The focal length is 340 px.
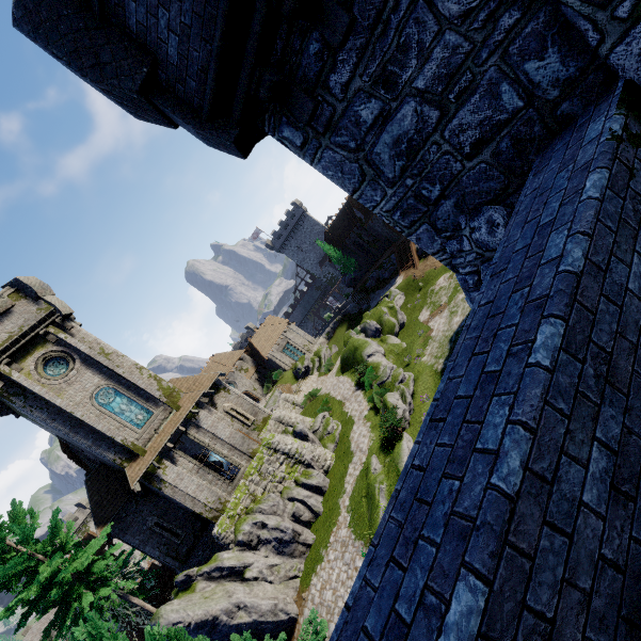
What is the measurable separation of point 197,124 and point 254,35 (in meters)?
1.48

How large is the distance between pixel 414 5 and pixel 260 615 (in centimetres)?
2367

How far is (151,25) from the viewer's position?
436 centimetres

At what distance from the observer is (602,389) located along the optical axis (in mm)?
2077

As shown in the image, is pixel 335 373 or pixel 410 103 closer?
pixel 410 103

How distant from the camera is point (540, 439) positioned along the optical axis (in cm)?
185

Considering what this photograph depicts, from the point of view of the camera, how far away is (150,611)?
19.1 metres

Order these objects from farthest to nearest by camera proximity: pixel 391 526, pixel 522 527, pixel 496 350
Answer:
pixel 496 350 → pixel 391 526 → pixel 522 527

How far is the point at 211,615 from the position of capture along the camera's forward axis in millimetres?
17547

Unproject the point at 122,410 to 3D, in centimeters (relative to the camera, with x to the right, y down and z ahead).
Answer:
(-1311, 593, 2280)

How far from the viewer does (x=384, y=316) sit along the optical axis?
37384 millimetres

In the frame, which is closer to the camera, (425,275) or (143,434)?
(143,434)

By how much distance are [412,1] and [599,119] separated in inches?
88.8

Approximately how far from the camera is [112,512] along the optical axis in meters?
22.2

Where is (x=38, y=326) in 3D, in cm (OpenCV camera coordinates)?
(-1840, 42, 2257)

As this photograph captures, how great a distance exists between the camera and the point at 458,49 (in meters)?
3.68

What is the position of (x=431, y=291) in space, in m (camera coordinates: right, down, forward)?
(11.59, -3.00, 35.38)

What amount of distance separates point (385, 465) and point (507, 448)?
19145 millimetres

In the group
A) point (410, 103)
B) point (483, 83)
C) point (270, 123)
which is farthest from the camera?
point (270, 123)

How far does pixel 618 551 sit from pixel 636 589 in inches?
7.7

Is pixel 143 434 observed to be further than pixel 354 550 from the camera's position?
Yes

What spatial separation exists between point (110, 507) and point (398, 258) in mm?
38024

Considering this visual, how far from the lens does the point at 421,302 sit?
36.0m
